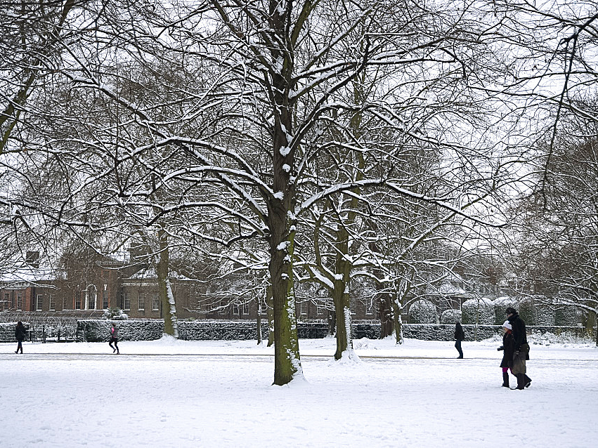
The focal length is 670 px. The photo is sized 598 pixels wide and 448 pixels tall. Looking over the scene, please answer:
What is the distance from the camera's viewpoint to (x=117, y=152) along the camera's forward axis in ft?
39.6

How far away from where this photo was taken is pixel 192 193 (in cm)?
1934

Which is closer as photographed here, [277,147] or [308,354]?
[277,147]

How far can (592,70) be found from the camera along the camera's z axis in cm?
1226

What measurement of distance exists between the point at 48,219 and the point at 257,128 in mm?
6321

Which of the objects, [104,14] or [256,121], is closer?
[104,14]

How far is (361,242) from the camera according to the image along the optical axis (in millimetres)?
24151

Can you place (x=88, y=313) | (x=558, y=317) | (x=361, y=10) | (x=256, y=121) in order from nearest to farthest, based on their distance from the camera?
(x=361, y=10) < (x=256, y=121) < (x=558, y=317) < (x=88, y=313)

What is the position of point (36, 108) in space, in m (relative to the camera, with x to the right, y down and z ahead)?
(-4.44, -1.95, 11.32)

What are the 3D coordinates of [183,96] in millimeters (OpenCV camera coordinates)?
(-2503, -2772, 14499)

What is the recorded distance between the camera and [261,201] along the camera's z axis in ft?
56.3

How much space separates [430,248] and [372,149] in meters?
18.4

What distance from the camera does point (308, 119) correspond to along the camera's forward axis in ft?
47.2

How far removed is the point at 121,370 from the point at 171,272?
2758cm

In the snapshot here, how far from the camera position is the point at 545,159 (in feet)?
61.2

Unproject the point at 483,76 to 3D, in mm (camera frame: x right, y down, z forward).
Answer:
(3921, -3138, 14043)

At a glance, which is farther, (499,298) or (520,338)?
(499,298)

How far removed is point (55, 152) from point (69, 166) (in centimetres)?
84

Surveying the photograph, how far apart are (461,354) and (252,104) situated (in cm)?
1688

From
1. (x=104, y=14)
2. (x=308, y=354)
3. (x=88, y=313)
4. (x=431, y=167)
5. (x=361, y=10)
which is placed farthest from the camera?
(x=88, y=313)

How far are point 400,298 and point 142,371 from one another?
2289cm

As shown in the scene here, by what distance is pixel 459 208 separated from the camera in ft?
50.3

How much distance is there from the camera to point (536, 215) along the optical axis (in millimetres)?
24506
